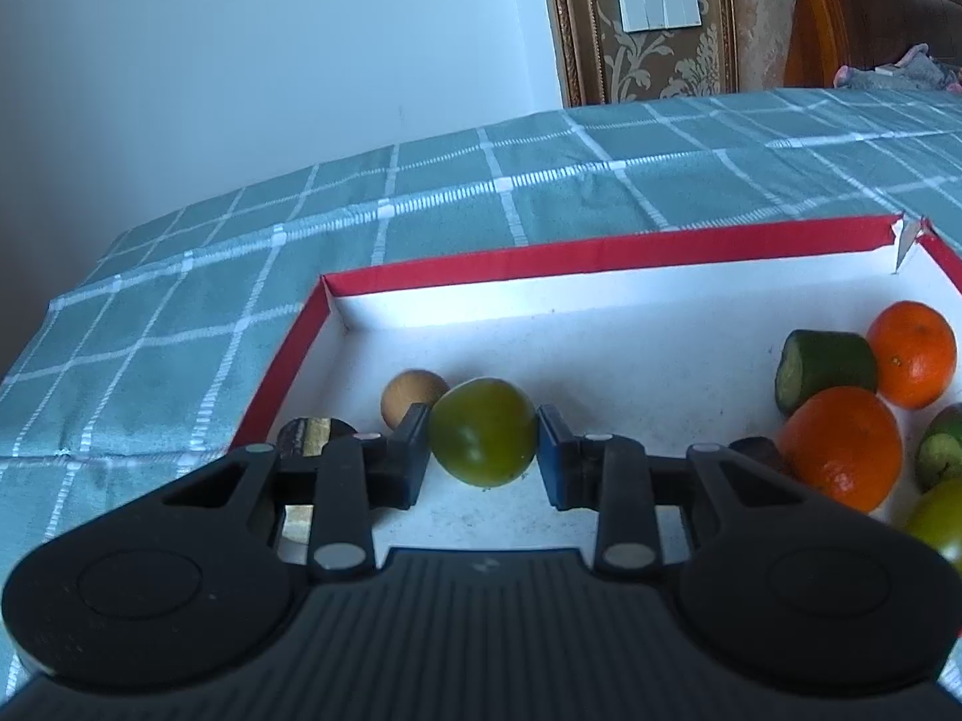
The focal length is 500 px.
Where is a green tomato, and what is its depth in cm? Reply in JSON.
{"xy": [483, 424], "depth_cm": 13.6}
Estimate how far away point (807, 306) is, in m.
0.20
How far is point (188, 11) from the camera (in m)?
0.52
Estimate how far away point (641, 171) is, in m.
0.36
